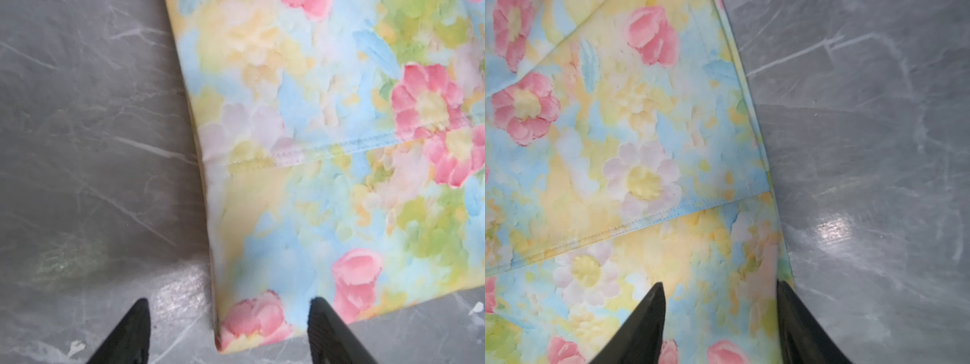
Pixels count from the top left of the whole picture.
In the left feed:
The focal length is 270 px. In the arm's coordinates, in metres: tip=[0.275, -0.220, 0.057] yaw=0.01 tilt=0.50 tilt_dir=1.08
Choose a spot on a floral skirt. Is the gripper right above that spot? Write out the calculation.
Floral skirt: at (379, 107)
Spot straight below the gripper: (216, 285)
Error right in the image ≈ 0.080 m
Error up in the image ≈ 0.071 m
Image right, in the arm's axes = (cos(yaw), sin(yaw)) = (cos(0.01), sin(0.01)) = (1.000, 0.010)
Image up, in the arm's axes = (-sin(yaw), cos(yaw)) = (-0.010, 1.000)
Move = error right * image right + error up * image up = 0.080 * (1.000, 0.010) + 0.071 * (-0.010, 1.000) = (0.079, 0.072) m
Target = tip + move = (0.275, -0.220) + (0.079, 0.072) = (0.354, -0.148) m
Length of the move = sqrt(0.079^2 + 0.072^2) = 0.107 m
Lined up (within 0.02 m)? 0.107 >= 0.02, so no
